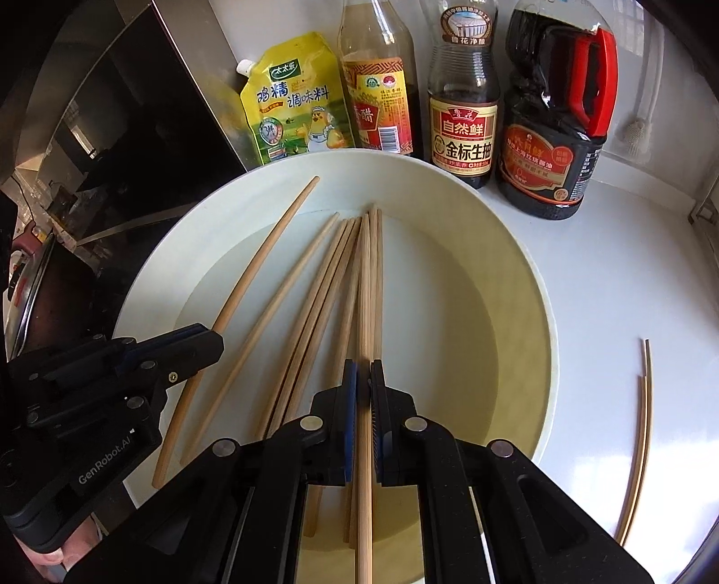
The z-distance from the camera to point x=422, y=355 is 16.2 centimetres.
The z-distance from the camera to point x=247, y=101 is 23.9 centimetres.
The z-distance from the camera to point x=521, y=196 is 21.2 centimetres.
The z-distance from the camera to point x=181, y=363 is 10.8 centimetres.
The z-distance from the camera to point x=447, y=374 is 15.4 centimetres.
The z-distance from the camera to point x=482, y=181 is 23.9 centimetres.
